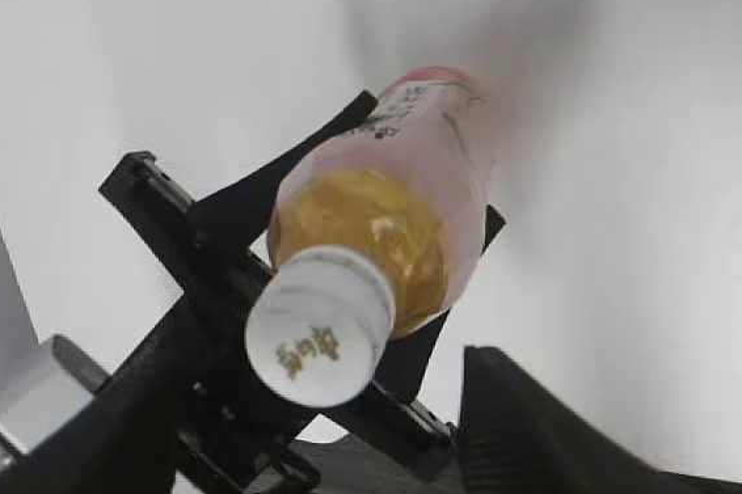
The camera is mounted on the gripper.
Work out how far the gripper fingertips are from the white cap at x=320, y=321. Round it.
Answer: 3 cm.
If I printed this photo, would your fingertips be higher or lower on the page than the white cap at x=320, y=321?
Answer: Lower.
